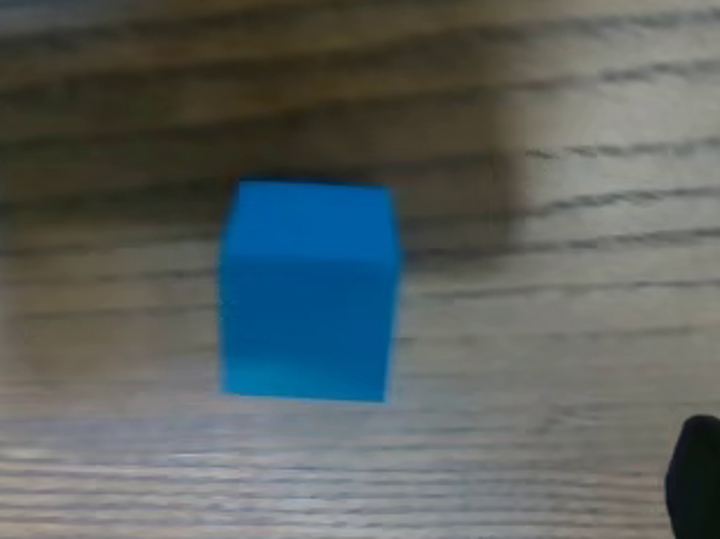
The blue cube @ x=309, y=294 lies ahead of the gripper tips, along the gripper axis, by 0.018 meters.
